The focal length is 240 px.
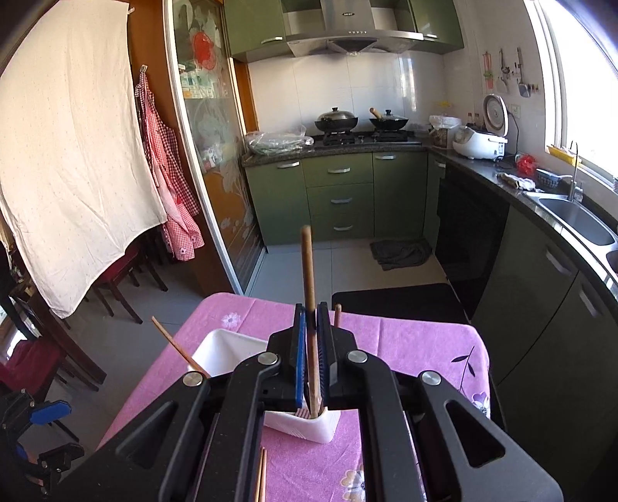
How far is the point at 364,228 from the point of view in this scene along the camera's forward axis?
5.719ft

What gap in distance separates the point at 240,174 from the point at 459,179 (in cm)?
135.9

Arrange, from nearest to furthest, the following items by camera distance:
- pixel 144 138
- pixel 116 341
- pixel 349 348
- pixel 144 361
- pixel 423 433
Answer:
pixel 423 433, pixel 349 348, pixel 144 138, pixel 144 361, pixel 116 341

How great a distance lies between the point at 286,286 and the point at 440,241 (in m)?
1.066

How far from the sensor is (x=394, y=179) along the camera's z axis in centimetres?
148.7

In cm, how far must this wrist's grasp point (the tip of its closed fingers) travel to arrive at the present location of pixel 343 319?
30.8

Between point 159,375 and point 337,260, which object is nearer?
point 159,375

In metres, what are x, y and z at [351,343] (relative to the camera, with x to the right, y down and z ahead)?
(0.019, 0.037, 0.093)

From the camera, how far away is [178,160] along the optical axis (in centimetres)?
98.1

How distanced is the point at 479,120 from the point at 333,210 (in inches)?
52.13

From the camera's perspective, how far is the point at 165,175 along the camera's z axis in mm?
939

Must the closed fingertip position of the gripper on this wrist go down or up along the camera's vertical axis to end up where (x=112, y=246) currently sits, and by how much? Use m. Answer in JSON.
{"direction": "up", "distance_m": 0.072}

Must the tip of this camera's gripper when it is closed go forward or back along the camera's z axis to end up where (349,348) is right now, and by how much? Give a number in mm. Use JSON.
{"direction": "back", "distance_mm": 40}

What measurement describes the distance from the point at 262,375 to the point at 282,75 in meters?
2.136

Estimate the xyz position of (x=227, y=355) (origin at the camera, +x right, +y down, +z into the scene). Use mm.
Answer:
(-89, 114, 242)

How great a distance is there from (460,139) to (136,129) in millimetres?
1685

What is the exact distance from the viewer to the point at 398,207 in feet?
5.289

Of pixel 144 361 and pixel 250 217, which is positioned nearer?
pixel 144 361

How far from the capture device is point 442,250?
133.1cm

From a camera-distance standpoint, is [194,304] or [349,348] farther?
[194,304]

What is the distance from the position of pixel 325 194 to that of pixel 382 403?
5.325ft

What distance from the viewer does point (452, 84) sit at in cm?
132.9

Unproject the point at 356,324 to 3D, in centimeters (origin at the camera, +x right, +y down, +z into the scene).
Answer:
(8.8, 12.3, 40.5)

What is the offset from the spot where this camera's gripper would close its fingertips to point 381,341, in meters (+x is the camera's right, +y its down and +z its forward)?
(0.124, 0.107, 0.236)

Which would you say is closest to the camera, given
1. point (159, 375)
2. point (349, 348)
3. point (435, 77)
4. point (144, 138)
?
point (349, 348)

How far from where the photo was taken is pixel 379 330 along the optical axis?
1.263ft

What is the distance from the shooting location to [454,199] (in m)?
1.060
